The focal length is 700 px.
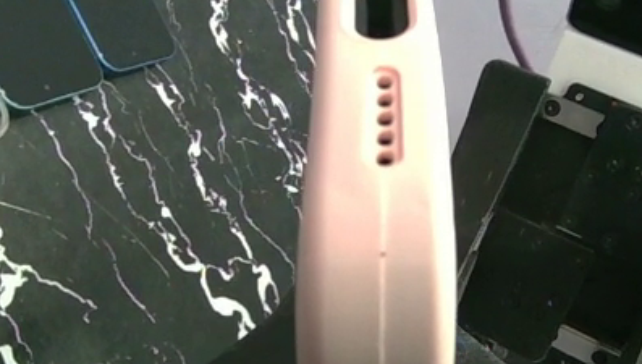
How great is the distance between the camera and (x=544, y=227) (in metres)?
0.236

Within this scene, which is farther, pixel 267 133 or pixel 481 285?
pixel 267 133

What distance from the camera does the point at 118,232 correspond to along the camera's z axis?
394mm

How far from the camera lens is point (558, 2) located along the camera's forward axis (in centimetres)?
68.5

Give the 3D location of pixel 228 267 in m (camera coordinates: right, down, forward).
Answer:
(-0.058, 0.056, 0.459)

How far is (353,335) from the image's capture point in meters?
0.062

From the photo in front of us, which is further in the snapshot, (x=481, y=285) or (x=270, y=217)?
(x=270, y=217)

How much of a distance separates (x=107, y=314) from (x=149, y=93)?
0.146 metres

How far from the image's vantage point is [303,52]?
0.624 metres

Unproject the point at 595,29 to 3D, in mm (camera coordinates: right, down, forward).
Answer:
(95, -52, 235)

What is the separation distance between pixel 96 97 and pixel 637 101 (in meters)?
0.295

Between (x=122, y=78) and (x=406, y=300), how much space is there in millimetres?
398

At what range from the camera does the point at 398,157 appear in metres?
0.070

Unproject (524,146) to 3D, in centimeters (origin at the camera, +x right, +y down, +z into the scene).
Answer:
(7.2, -1.2, 24.1)

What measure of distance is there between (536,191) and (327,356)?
0.194 m

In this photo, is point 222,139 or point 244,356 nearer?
point 244,356

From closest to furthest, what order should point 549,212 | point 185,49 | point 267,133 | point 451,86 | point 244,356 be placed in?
point 244,356, point 549,212, point 185,49, point 267,133, point 451,86

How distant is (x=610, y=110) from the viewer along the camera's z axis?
225mm

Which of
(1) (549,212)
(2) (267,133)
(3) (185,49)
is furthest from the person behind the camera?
(2) (267,133)

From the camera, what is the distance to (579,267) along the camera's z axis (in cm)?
22.9

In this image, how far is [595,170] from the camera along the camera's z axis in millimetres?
227

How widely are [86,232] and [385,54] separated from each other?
0.326m

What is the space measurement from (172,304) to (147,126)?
0.359 feet
